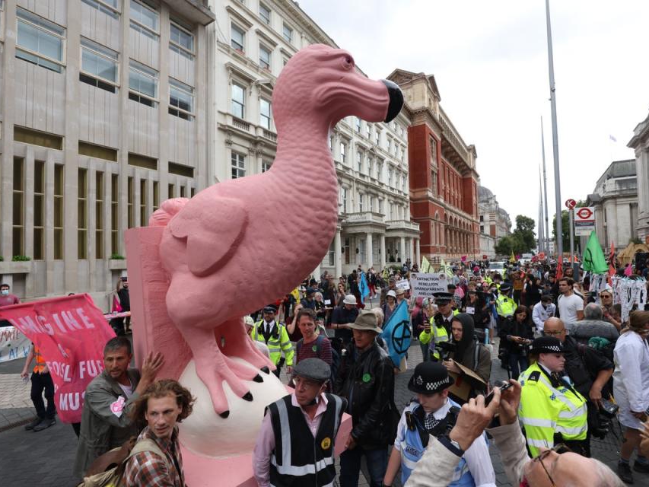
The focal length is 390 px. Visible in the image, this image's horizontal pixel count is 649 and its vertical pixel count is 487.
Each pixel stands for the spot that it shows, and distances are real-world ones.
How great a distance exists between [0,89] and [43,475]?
1151 centimetres

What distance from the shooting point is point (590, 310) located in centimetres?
439

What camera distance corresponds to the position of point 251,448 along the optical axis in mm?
2516

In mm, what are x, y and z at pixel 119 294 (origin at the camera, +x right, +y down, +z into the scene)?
(-5095, 1259, 9701)

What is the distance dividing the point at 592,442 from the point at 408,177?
123 ft

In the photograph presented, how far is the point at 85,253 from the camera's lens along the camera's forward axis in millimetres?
12853

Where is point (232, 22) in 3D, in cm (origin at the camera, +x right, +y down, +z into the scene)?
(-431, -1035, 1822)

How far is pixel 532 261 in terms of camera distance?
29950 mm

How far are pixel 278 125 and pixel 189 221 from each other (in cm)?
92

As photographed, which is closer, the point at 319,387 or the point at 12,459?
the point at 319,387

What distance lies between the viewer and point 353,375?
3.08 m

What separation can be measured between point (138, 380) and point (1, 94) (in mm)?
12316

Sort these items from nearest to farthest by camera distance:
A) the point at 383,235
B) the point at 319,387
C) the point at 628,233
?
the point at 319,387 < the point at 383,235 < the point at 628,233

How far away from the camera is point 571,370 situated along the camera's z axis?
3441mm

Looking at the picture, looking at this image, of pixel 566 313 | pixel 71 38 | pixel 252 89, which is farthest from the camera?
pixel 252 89

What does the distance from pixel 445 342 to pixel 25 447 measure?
15.5 feet

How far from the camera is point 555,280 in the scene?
39.8 feet

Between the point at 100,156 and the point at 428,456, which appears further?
the point at 100,156

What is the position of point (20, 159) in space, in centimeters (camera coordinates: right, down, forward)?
(-884, -245, 1135)

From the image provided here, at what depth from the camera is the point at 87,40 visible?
12.8 m

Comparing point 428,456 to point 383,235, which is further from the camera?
point 383,235

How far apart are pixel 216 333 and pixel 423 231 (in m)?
38.6

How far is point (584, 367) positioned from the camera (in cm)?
348
